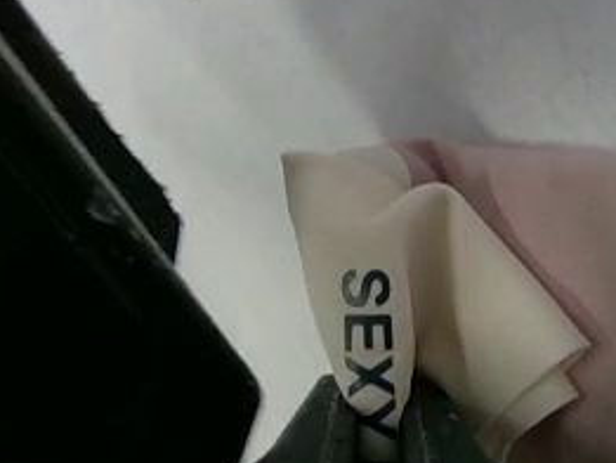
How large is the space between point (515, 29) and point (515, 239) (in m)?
0.031

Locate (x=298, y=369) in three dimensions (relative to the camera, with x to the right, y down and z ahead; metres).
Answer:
(-0.002, 0.026, 0.176)

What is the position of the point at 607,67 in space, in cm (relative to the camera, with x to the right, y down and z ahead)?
(4.1, -2.3, 12.6)

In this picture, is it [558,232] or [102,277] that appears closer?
[102,277]

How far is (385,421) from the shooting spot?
0.410 feet

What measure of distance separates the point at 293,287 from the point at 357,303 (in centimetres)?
4.9

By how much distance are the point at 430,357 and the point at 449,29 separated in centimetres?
5.1

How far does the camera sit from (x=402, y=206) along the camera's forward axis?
0.130 metres

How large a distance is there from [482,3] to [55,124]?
8.2 centimetres

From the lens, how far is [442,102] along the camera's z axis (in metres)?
0.147

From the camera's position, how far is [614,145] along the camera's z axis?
12.7 centimetres

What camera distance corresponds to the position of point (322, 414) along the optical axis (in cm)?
12.2

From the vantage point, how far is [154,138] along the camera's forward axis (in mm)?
201

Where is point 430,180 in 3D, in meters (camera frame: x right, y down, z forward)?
(0.019, -0.008, 0.139)

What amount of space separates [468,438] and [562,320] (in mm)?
27

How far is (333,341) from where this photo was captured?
12.7 cm

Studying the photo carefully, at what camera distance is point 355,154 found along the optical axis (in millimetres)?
137

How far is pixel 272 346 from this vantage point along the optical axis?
0.181 m

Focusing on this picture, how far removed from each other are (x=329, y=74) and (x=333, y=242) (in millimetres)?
44
